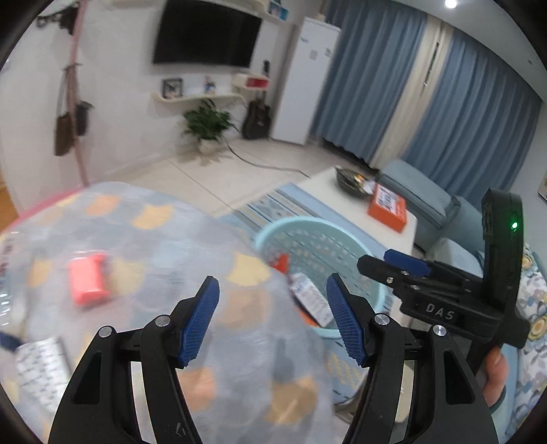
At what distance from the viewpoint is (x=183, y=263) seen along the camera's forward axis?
21.3cm

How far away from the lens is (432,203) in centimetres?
138.1

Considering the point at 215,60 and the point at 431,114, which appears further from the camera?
the point at 431,114

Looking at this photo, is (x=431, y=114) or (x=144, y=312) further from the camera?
(x=431, y=114)

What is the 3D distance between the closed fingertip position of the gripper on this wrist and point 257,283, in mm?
94

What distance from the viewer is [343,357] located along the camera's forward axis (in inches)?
18.41

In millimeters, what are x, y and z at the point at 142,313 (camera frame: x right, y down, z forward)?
(-127, 84, 161)

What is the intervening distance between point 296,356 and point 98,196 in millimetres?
343

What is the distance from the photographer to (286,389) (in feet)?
0.475

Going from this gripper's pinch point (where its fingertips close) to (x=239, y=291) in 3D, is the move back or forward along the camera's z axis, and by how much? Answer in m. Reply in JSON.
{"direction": "forward", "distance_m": 0.077}

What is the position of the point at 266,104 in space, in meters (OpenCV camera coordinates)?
(-0.090, -1.536, 2.324)

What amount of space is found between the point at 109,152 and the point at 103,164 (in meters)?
0.107

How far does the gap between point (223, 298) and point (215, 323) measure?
29 mm

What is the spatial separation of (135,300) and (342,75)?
2.957 m

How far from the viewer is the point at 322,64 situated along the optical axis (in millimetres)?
1844

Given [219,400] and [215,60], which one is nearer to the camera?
[219,400]

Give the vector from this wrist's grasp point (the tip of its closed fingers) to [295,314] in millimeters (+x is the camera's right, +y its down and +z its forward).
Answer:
(23, 57, 76)

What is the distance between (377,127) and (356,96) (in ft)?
1.548

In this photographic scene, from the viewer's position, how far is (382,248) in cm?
85.5

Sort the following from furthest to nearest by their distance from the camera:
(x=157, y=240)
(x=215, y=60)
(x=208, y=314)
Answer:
(x=215, y=60)
(x=157, y=240)
(x=208, y=314)

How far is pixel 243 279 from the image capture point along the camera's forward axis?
218 millimetres

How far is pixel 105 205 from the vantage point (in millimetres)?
233

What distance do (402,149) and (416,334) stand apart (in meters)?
2.764

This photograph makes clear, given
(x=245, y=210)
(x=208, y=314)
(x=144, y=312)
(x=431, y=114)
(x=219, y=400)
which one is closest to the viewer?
(x=208, y=314)

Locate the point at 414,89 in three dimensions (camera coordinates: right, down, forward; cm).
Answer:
(164.2, -160.2, 163.8)

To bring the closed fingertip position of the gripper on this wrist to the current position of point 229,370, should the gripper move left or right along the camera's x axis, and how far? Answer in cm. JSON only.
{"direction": "left", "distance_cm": 3.8}

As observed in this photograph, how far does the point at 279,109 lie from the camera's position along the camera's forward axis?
7.387ft
